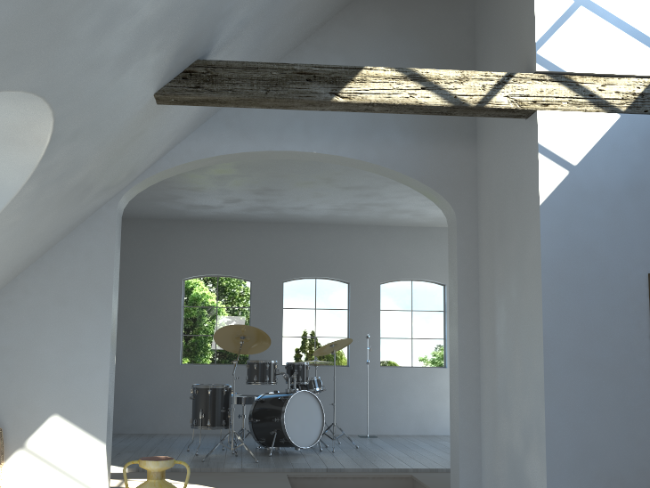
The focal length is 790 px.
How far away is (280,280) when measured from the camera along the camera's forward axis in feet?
36.3

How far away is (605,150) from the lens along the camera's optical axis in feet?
16.2

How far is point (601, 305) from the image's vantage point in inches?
189

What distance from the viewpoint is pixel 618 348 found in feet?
15.7

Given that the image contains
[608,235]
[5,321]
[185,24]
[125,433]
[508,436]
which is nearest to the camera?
[185,24]

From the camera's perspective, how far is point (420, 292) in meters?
11.4

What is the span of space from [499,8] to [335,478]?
4.35 meters

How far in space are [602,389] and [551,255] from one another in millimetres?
852

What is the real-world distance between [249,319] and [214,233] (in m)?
1.30

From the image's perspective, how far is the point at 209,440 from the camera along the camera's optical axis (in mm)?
9851

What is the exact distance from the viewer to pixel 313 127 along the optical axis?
609 cm

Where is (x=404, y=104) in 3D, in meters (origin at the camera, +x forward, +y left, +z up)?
(4.88, -0.49, 0.86)

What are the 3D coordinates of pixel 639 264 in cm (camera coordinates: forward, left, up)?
(486, -192, -12)

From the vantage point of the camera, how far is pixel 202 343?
431 inches

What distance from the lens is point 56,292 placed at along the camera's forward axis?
18.7ft

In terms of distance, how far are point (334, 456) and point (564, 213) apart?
454 centimetres

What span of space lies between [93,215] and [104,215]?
77 millimetres

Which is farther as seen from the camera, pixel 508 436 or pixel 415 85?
pixel 508 436

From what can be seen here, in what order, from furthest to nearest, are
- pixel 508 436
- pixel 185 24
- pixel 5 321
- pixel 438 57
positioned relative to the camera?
pixel 438 57, pixel 5 321, pixel 508 436, pixel 185 24

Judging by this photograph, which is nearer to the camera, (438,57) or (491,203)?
(491,203)

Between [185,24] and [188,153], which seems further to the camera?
[188,153]

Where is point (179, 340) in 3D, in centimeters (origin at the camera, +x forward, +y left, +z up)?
(1081, 200, -133)

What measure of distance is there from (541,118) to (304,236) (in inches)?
256
